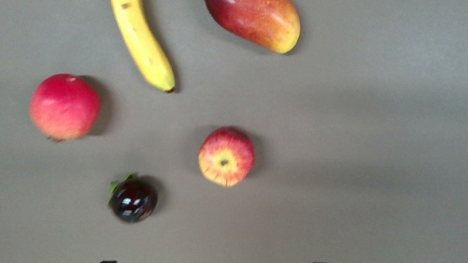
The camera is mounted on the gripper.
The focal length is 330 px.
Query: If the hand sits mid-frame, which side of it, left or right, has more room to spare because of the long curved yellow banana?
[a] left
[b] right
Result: [b]
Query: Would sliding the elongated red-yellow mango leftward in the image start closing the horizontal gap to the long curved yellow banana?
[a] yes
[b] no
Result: [a]
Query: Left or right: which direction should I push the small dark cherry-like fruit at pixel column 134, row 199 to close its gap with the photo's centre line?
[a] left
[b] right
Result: [b]
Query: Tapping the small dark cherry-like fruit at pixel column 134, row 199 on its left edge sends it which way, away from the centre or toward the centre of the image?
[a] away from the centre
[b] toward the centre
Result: [b]
